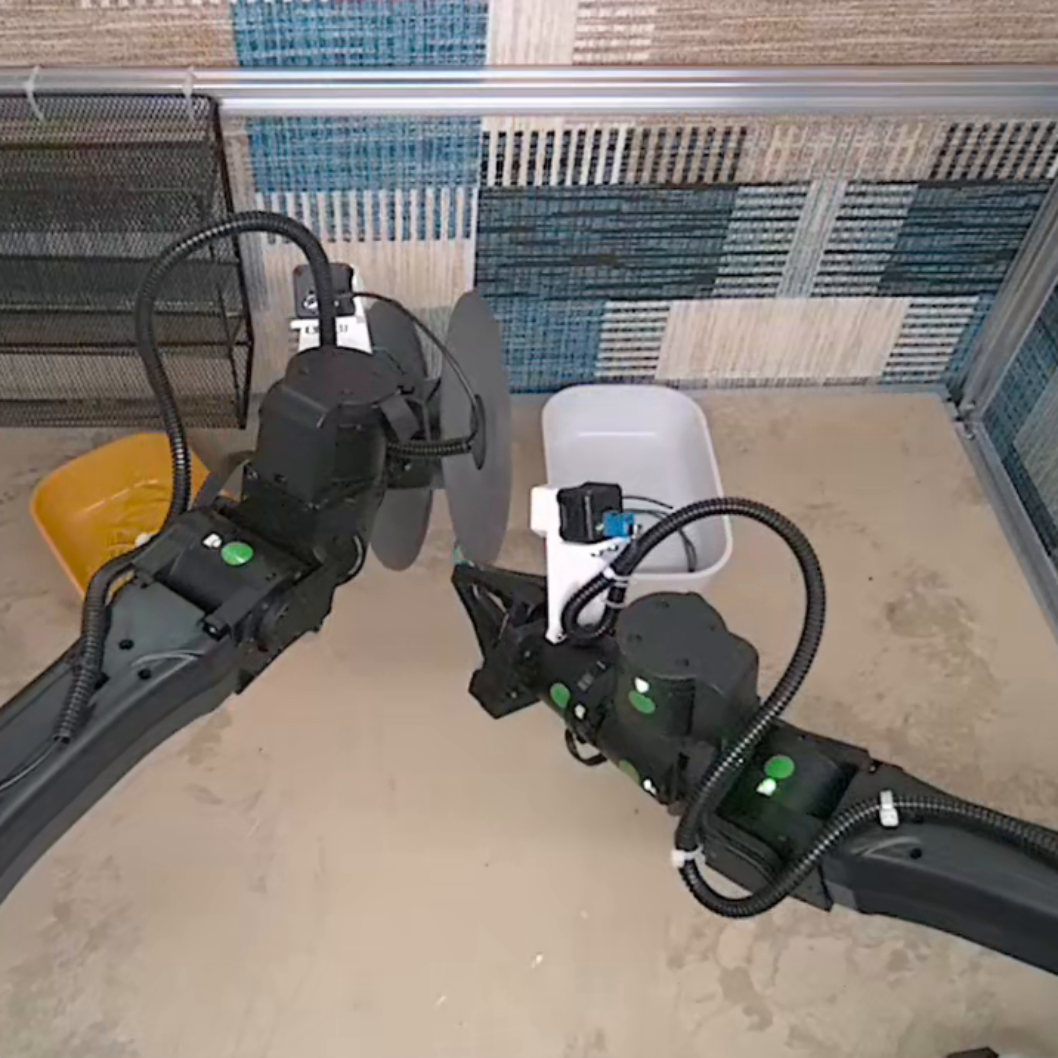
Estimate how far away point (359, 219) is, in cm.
110.7
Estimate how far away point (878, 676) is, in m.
1.016
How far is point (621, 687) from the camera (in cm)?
58.8
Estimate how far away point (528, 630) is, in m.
0.650
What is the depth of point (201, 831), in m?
0.934
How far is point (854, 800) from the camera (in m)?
0.559
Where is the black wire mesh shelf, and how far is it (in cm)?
(12, 262), 112.4 cm
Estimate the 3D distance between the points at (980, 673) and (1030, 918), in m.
0.580
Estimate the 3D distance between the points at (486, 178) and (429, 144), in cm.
7.0
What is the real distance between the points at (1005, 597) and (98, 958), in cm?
88.4
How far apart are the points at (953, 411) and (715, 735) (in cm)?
85.8
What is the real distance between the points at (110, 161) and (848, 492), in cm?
80.3
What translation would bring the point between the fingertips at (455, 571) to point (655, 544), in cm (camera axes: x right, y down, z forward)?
10.8, -2.1, -11.0
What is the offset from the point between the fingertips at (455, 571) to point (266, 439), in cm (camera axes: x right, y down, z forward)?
-10.4, -7.6, -18.7
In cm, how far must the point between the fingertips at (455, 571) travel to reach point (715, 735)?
22.9
